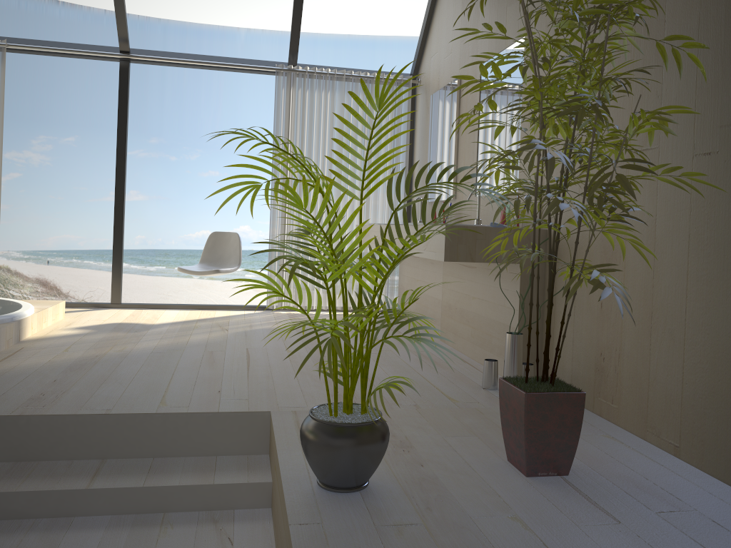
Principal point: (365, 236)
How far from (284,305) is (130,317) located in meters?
1.26

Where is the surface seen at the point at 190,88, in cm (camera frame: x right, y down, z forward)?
(-420, -356, 1519)

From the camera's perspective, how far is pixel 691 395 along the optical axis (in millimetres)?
2114

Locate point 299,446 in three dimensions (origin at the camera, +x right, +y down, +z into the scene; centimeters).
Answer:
(-22, 71, 212)

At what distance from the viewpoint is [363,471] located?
1.73 meters

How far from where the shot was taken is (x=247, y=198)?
50.8 ft

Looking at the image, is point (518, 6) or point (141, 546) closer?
point (141, 546)

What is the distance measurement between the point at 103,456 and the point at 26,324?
1.79m

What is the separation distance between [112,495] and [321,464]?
884 mm

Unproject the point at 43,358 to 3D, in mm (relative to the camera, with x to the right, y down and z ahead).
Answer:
(-1668, 635, 3277)

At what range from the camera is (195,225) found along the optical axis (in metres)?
15.3

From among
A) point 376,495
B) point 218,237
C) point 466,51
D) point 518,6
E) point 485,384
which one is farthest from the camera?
point 218,237

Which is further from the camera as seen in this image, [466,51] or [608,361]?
[466,51]

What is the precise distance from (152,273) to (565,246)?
13502mm

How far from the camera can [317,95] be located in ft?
17.9

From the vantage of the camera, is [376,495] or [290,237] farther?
[290,237]

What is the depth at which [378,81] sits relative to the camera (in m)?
1.59

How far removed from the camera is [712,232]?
6.73 feet

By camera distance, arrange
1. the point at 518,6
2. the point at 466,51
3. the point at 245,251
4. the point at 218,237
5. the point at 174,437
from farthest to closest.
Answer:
the point at 245,251, the point at 218,237, the point at 466,51, the point at 518,6, the point at 174,437

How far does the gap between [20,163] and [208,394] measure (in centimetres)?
1310

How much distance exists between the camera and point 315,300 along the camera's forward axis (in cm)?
547

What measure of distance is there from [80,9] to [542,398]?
600 inches

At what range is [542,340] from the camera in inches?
124
